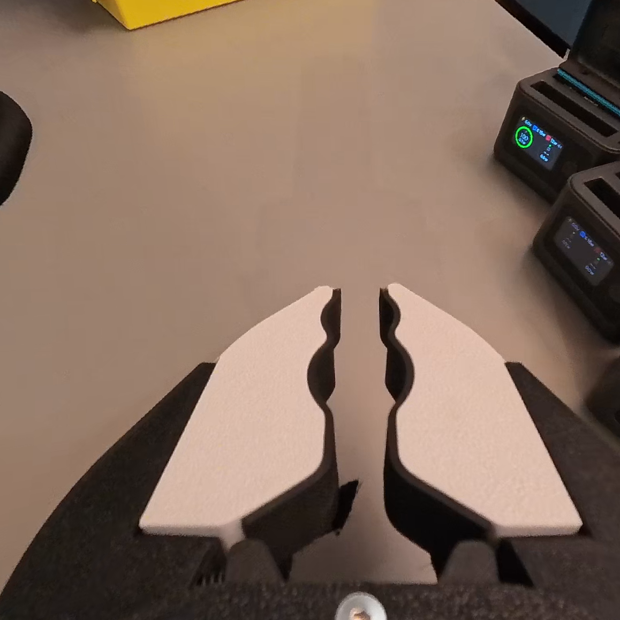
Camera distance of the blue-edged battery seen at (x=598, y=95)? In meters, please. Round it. 0.22 metres
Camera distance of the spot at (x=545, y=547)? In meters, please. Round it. 0.06 metres
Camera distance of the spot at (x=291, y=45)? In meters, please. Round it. 0.36 metres
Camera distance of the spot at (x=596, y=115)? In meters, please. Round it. 0.22 metres
